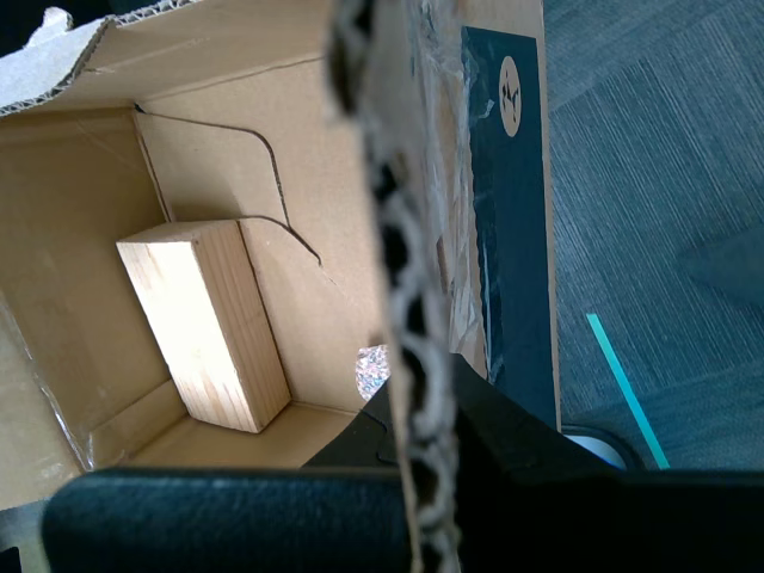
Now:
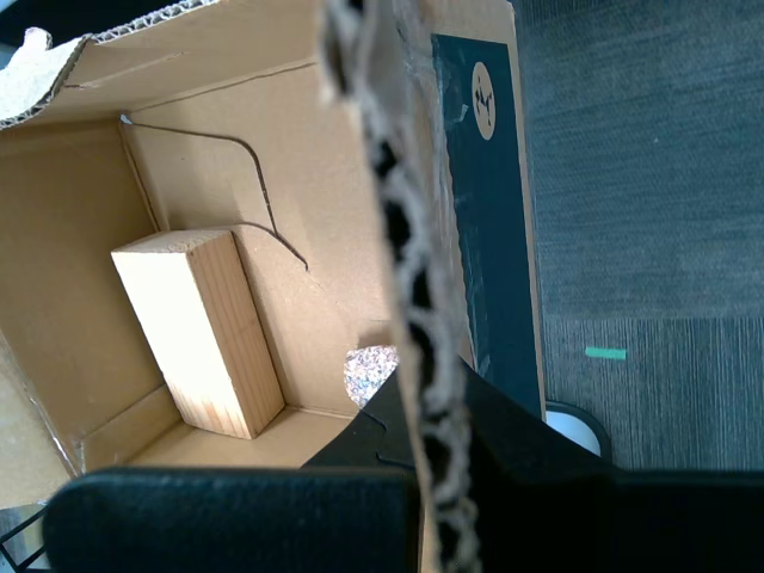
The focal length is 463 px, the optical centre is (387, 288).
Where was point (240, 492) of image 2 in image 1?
on the gripper
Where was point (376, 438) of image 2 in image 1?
on the gripper
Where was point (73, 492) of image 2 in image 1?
on the gripper
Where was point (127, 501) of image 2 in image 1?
on the gripper
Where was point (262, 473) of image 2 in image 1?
on the gripper
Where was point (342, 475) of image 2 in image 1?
on the gripper
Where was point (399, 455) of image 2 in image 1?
on the gripper
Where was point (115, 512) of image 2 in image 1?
on the gripper
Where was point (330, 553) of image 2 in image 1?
on the gripper
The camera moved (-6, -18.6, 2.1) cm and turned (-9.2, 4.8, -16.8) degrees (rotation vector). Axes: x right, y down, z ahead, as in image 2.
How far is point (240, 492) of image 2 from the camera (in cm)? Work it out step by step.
In image 1: it moves with the camera, so can't triangulate
Depth by eye ≈ 3.4 cm
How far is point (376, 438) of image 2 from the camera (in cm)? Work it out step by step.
In image 1: it moves with the camera, so can't triangulate
Depth by eye ≈ 6.5 cm
